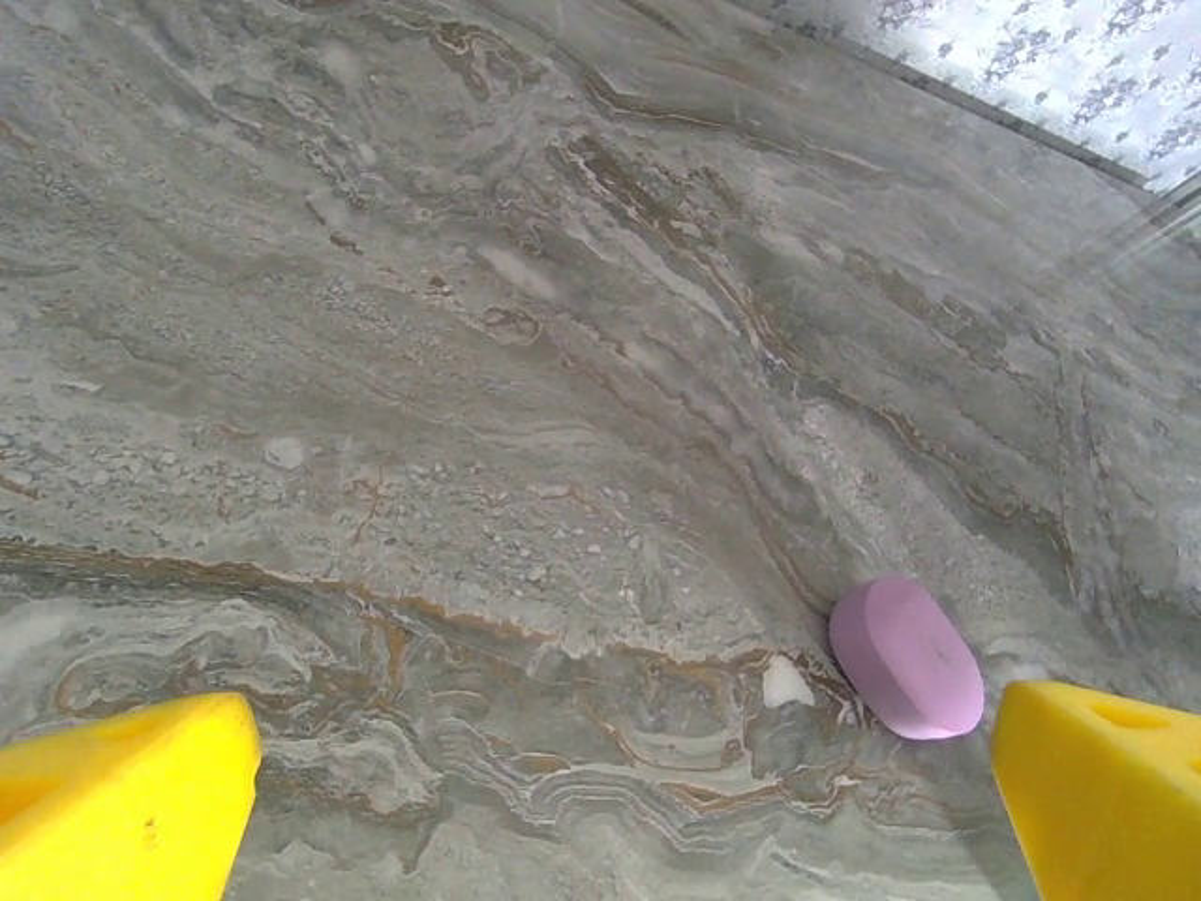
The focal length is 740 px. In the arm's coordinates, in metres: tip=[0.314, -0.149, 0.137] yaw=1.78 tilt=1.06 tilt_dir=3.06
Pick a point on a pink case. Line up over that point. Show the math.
Pink case: pixel (905, 657)
Going straight down, the gripper lands at: (400, 806)
Error right in the picture ≈ 0.157 m
Error up in the picture ≈ 0.051 m
Picture right, in the arm's axes = (cos(yaw), sin(yaw)) = (cos(1.78), sin(1.78)) = (-0.208, 0.978)
Picture up, in the arm's axes = (-sin(yaw), cos(yaw)) = (-0.978, -0.208)
Move = error right · picture right + error up · picture up = 0.157 · (-0.208, 0.978) + 0.051 · (-0.978, -0.208) = (-0.083, 0.143) m
Goal = tip + move = (0.314, -0.149) + (-0.083, 0.143) = (0.231, -0.006) m
Distance to move = √((-0.083)² + 0.143²) = 0.165 m
Lined up already (within 0.02 m)? 0.165 ≥ 0.02, so no
